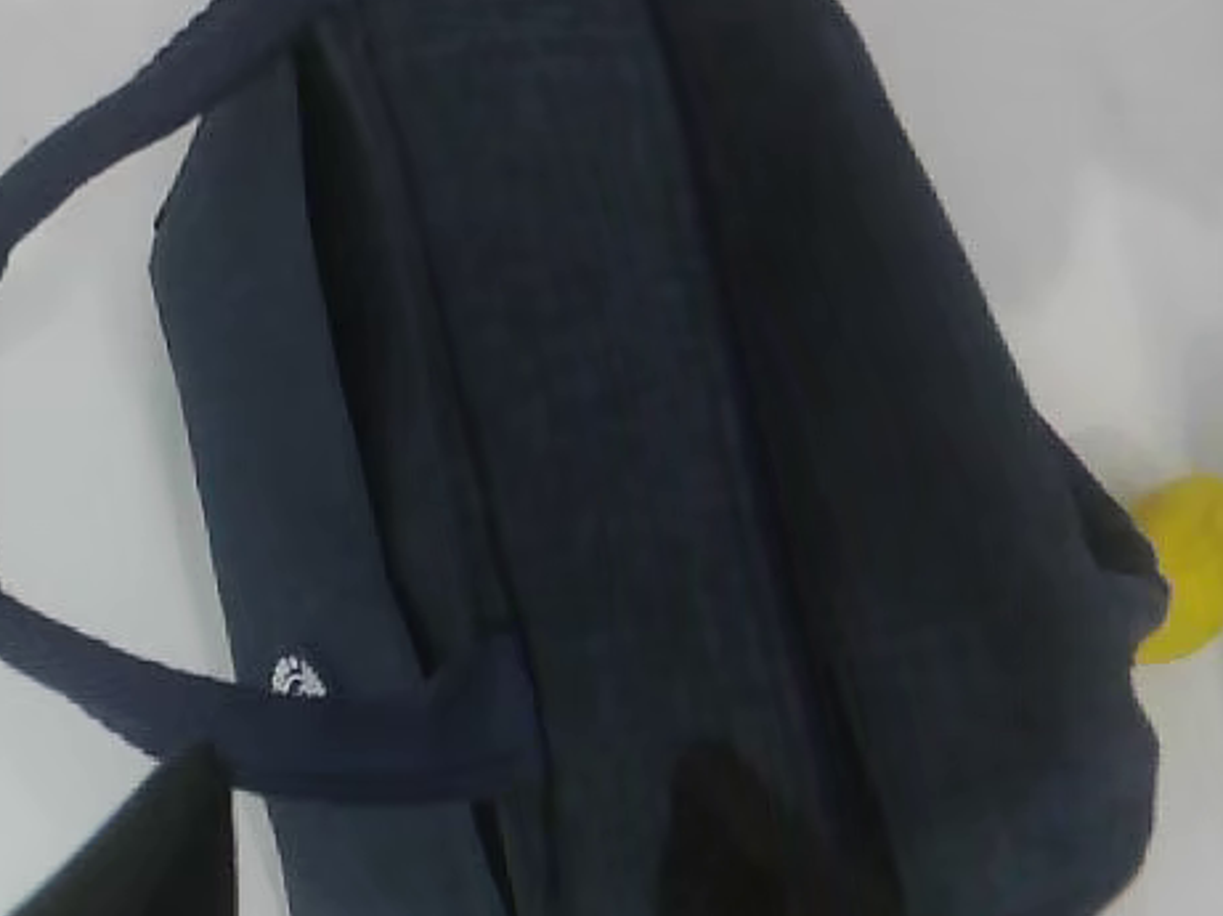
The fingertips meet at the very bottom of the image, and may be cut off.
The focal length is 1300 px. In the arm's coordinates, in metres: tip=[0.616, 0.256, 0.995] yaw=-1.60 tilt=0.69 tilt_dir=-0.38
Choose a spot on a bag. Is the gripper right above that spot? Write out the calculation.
Bag: pixel (638, 378)
Spot straight below the gripper: (189, 866)
Error right in the image ≈ 0.040 m
Error up in the image ≈ 0.069 m
Image right, in the arm's axes = (cos(yaw), sin(yaw)) = (cos(-1.60), sin(-1.60)) = (-0.029, -1.000)
Image up, in the arm's axes = (-sin(yaw), cos(yaw)) = (1.000, -0.029)
Move = error right · image right + error up · image up = 0.040 · (-0.029, -1.000) + 0.069 · (1.000, -0.029) = (0.068, -0.042) m
New position = tip + move = (0.616, 0.256) + (0.068, -0.042) = (0.684, 0.214) m
Length of the move = √(0.068² + (-0.042)²) = 0.080 m
Lined up (within 0.02 m)? 0.080 ≥ 0.02, so no
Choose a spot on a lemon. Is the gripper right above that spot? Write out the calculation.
Lemon: pixel (1205, 564)
Spot straight below the gripper: (189, 866)
Error right in the image ≈ 0.295 m
Error up in the image ≈ 0.092 m
Image right, in the arm's axes = (cos(yaw), sin(yaw)) = (cos(-1.60), sin(-1.60)) = (-0.029, -1.000)
Image up, in the arm's axes = (-sin(yaw), cos(yaw)) = (1.000, -0.029)
Move = error right · image right + error up · image up = 0.295 · (-0.029, -1.000) + 0.092 · (1.000, -0.029) = (0.083, -0.298) m
New position = tip + move = (0.616, 0.256) + (0.083, -0.298) = (0.699, -0.042) m
Length of the move = √(0.083² + (-0.298)²) = 0.309 m
Lined up (within 0.02 m)? 0.309 ≥ 0.02, so no
